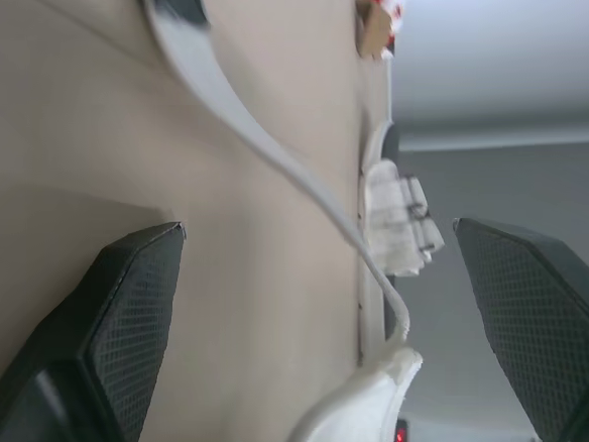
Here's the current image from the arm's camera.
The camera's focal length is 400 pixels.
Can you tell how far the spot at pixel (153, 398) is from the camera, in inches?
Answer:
3 inches
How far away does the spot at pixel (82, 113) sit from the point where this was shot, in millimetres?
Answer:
75 millimetres
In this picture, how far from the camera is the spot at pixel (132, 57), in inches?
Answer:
3 inches
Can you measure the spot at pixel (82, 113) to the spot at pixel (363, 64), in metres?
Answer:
0.38 metres
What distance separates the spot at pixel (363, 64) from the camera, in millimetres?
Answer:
407 millimetres
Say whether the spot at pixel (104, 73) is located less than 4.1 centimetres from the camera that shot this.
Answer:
no
